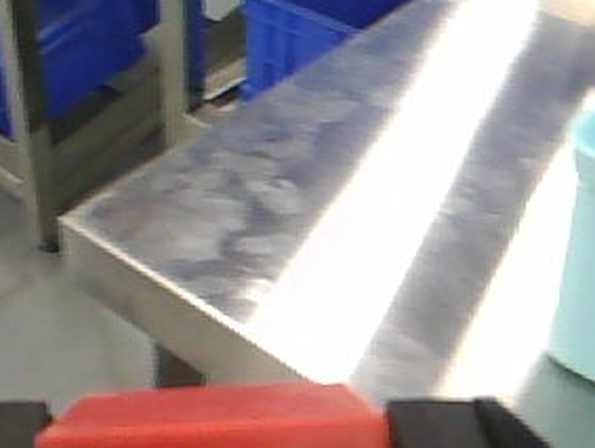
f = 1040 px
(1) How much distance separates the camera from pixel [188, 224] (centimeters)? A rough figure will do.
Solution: 46 cm.
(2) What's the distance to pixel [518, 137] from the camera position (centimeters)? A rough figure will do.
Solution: 52 cm.
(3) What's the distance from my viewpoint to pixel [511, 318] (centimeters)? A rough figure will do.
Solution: 42 cm.
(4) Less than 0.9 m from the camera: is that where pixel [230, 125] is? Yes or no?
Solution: Yes.
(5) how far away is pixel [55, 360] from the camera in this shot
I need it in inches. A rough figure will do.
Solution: 56 in.
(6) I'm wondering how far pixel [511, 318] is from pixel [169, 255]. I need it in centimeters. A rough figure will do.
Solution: 14 cm.
